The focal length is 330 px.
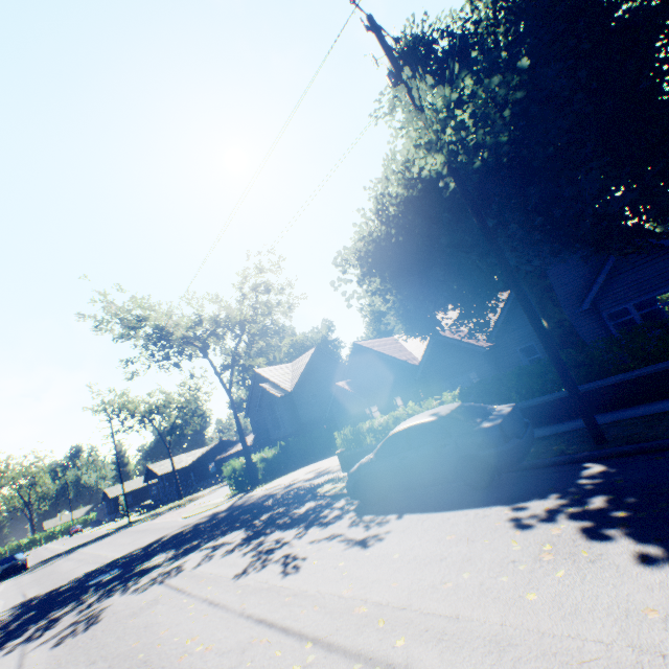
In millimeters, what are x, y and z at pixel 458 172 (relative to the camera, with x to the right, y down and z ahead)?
(2932, -3823, 7918)

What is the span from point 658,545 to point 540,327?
4.37 meters

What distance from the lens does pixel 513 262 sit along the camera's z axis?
8844 millimetres

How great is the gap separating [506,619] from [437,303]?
10.1 meters

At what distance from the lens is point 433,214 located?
1089 centimetres

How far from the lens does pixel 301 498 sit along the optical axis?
43.2ft

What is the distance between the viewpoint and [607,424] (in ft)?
24.3

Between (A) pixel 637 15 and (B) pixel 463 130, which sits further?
(A) pixel 637 15

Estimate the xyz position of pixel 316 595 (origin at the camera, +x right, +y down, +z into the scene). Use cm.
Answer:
(-27, 385, 493)

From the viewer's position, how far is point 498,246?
7414mm

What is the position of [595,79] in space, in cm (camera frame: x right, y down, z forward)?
(558, -545, 716)

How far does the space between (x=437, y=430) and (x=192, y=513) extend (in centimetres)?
2086

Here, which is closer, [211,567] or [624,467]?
[624,467]

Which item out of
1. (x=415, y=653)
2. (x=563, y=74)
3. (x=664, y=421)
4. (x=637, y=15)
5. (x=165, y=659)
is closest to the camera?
(x=415, y=653)

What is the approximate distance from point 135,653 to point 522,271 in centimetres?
1266

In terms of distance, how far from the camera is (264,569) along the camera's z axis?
6832 mm

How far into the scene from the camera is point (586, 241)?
8.86m

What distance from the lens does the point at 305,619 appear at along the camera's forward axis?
4391 millimetres

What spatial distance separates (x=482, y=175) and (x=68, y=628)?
1498 centimetres

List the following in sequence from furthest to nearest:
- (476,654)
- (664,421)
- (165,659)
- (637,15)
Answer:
1. (637,15)
2. (664,421)
3. (165,659)
4. (476,654)

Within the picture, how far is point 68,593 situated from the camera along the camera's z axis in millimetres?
12047

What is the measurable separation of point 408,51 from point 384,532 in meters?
13.5

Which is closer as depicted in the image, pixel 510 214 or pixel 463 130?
pixel 463 130
